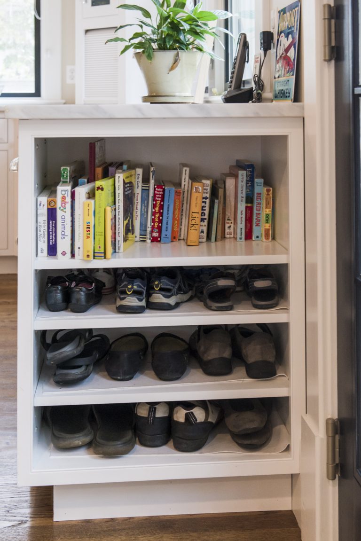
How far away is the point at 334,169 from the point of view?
108 cm

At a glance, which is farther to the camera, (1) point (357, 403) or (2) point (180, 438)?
(2) point (180, 438)

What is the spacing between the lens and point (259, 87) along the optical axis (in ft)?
4.82

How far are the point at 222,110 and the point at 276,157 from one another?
26 cm

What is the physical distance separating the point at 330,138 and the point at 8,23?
3577mm

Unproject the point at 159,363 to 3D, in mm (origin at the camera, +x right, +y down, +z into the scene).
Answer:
(-50, 221, 1339)

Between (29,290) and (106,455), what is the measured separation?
0.41 metres

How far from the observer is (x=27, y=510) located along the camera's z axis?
4.33ft

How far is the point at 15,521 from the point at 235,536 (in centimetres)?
50

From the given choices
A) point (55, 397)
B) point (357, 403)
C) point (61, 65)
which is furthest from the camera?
point (61, 65)

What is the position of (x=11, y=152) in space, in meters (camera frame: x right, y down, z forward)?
(-1.12, -0.78, 3.72)

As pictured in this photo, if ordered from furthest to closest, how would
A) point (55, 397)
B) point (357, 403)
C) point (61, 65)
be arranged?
point (61, 65) → point (55, 397) → point (357, 403)

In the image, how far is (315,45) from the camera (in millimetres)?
1074

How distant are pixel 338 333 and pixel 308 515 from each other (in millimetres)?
409

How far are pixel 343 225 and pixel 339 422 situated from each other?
0.39 m

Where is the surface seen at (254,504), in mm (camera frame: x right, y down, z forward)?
(175, 557, 1333)

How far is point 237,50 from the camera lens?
61.3 inches

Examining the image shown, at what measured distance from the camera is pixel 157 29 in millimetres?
1370

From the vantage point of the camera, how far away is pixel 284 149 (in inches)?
51.2

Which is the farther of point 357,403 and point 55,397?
point 55,397

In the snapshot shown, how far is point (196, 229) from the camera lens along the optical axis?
1450 mm

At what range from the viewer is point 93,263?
125 centimetres

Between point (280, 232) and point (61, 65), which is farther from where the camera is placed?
point (61, 65)
